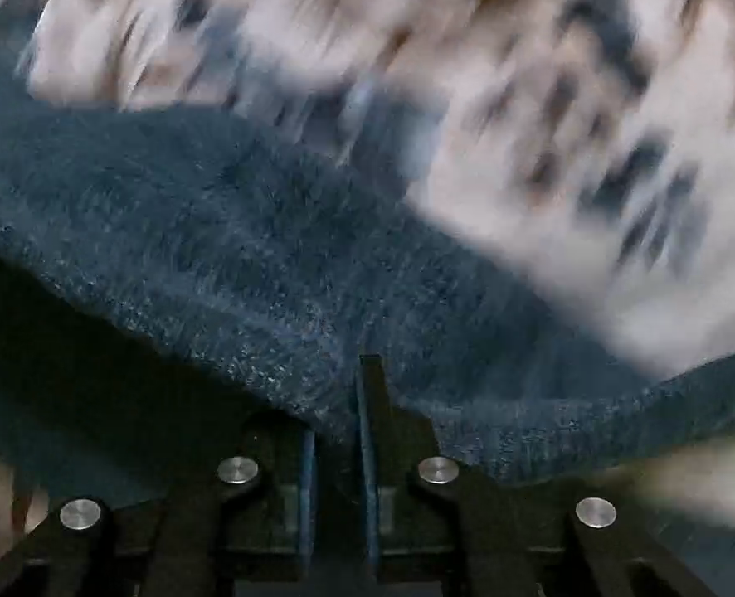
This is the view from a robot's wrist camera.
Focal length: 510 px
[request] Answer this for the image: the spot at pixel (352, 424) closer to the camera than the spot at pixel (399, 496)?
[reply] no
[request] Work out whether the spot at pixel (469, 143) or the spot at pixel (265, 531) is the more distant one.
[reply] the spot at pixel (469, 143)
[request] Can you tell how far the spot at pixel (526, 136) is from the camera (mm)?
[reply] 164 mm
